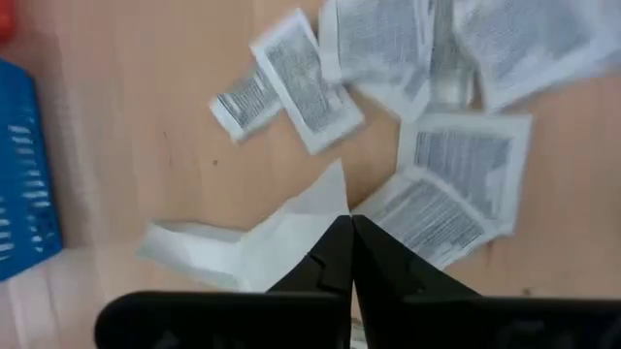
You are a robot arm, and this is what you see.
In this photo, does point (263, 113) lie less than 20 centimeters from the point the shot was taken from? Answer yes or no. Answer: Yes
How much deeper does point (66, 54) sit in the image than the white sachet at pixel (258, 246)? Answer: 3.1 centimeters
At what distance from the camera does point (411, 58) appear? Answer: 13.4 centimeters
Give the depth of point (143, 240) relative to the camera. Answer: 18.4 centimeters
At what distance from the camera does point (310, 96) appear? Answer: 15.1 centimeters
Depth to point (255, 206), please. Answer: 16.5 centimeters
What depth would a depth sensor at the camera report for point (264, 102)? Answer: 15.8 centimeters
Judging from the image, how far is point (263, 113) from the white sachet at pixel (258, 246)? Answer: 6.9 centimeters
